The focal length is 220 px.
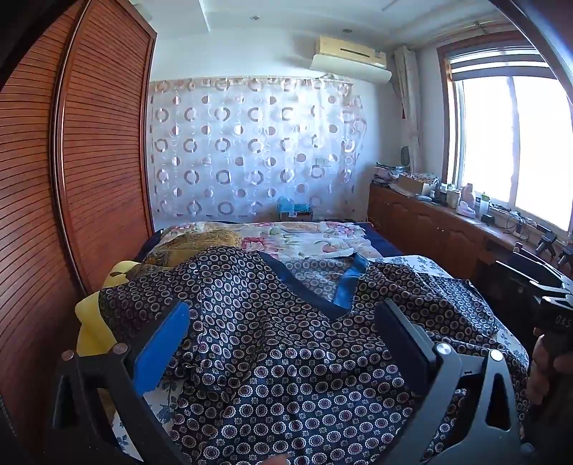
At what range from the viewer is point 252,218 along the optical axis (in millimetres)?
2158

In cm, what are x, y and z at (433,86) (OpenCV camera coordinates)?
(145.5, -148.0, 133.0)

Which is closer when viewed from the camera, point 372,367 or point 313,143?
point 372,367

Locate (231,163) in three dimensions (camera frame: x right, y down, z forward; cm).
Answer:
(-46.2, -73.0, 195.4)

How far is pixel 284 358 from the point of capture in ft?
0.784

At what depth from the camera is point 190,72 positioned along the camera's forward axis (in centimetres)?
155.3

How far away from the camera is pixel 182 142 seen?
1.813 metres

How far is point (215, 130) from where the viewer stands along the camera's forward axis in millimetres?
1817

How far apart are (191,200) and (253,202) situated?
621 millimetres

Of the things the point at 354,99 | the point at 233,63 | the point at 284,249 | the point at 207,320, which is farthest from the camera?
the point at 354,99

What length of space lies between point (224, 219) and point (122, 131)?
1414mm

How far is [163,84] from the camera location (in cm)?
154.8

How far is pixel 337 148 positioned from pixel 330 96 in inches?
21.84

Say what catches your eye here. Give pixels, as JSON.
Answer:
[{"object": "window", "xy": [508, 143]}]

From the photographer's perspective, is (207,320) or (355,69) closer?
(207,320)

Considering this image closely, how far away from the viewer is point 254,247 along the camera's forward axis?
1149 millimetres

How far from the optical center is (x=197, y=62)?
1521 millimetres

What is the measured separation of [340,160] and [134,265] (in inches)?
79.14
